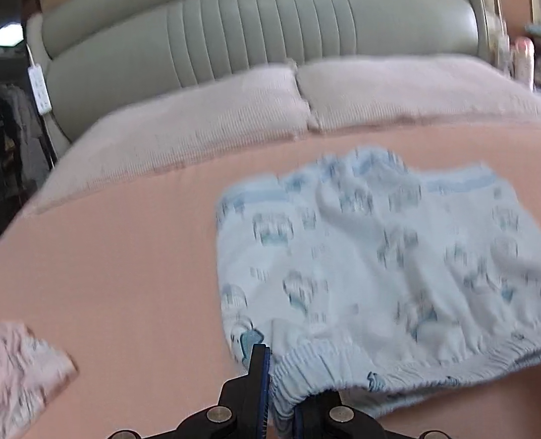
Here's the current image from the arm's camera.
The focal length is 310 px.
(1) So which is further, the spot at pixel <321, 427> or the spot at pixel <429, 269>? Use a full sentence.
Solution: When the spot at pixel <321, 427> and the spot at pixel <429, 269> are compared by camera distance, the farther is the spot at pixel <429, 269>.
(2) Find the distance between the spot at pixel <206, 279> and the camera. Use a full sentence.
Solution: From the viewpoint of this photo, the spot at pixel <206, 279> is 30.2 cm away.
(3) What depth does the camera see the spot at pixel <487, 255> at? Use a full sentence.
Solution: In this image, the depth of the spot at pixel <487, 255> is roughly 25.0 cm.
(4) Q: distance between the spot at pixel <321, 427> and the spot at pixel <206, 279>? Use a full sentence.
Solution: The segment joining the spot at pixel <321, 427> and the spot at pixel <206, 279> has a length of 24.4 cm.
